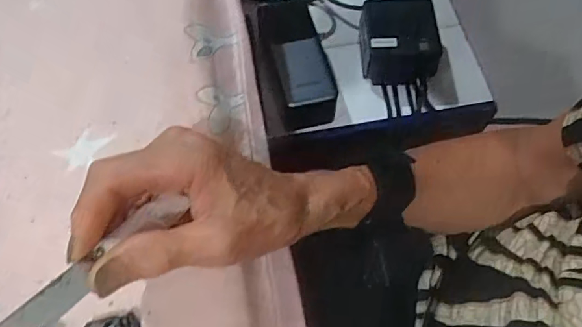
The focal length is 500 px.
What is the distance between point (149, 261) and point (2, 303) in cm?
11.8

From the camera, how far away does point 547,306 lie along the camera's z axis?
1.055 feet

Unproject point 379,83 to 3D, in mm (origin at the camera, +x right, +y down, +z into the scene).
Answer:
(95, -86, 536)

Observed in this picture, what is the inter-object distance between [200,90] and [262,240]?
0.438ft

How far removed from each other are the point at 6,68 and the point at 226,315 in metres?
0.24

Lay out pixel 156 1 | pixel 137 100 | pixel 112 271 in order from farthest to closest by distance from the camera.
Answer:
pixel 156 1 → pixel 137 100 → pixel 112 271

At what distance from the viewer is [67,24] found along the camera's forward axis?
38.7cm

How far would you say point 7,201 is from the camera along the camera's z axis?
0.31 m

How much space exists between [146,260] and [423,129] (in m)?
0.38

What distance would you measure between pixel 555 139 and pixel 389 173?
0.14 metres

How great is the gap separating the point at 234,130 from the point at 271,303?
119mm

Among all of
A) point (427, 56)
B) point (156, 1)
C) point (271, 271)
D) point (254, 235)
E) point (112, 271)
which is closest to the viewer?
point (112, 271)

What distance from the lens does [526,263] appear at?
0.35 m

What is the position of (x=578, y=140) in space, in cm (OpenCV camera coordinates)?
(18.9, -1.5, 32.9)

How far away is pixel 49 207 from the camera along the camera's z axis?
0.31m

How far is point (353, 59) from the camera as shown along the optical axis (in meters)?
0.55

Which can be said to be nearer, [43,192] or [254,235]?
[254,235]

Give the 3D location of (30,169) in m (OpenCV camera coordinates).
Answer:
(-0.166, 0.003, 0.319)

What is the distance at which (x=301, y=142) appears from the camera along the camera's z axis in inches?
20.58

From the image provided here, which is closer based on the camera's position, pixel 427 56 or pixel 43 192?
pixel 43 192

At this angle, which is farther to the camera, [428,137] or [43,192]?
[428,137]

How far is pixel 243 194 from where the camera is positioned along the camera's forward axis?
251 mm

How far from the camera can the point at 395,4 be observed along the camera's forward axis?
52.9 centimetres
